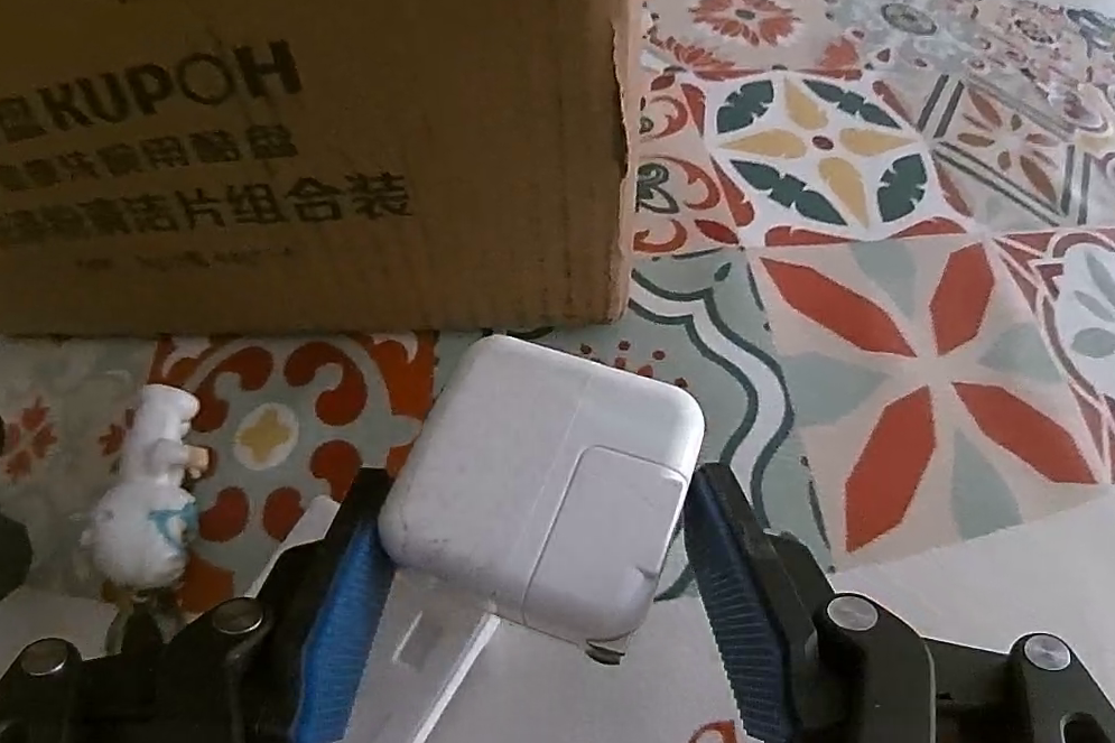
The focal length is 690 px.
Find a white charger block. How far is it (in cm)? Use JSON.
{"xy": [547, 495], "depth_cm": 9.9}
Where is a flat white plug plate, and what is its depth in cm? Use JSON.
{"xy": [406, 700], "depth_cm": 11.5}
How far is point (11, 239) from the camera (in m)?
0.153
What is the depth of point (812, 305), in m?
0.186
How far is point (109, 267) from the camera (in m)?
0.163
